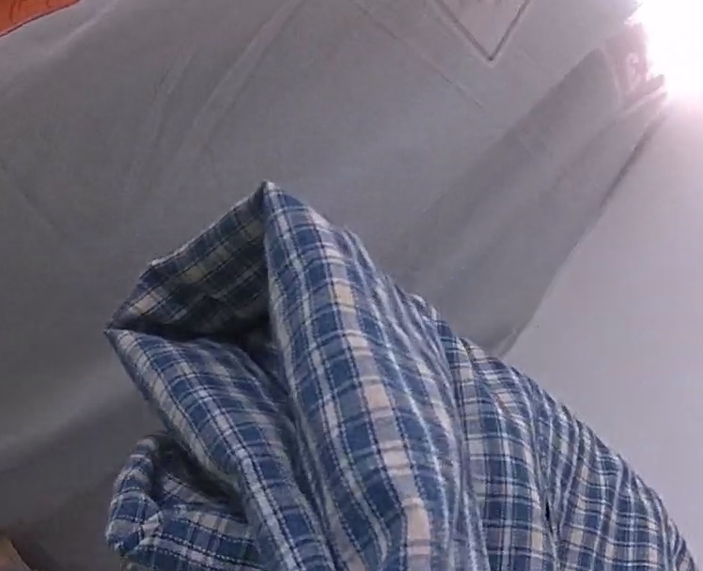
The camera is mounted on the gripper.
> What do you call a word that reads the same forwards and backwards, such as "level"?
A word that reads the same in both directions is called a palindrome.
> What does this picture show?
It shows a rumpled blue and white checked cloth against a plain grey fabric.
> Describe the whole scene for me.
A crumpled piece of checked cloth in blue, white and cream rises in folds across the lower part of the view. Behind it is a pale grey fabric with soft creases and a few faint markings near the top. A bright light glares in the upper right corner, and a bit of orange shows in the upper left.
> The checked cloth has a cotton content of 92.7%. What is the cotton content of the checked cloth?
The checked cloth has a cotton content of 92.7%.
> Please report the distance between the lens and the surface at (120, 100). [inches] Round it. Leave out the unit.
11
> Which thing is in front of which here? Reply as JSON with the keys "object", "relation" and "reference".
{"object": "checked cloth", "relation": "in front of", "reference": "grey fabric"}
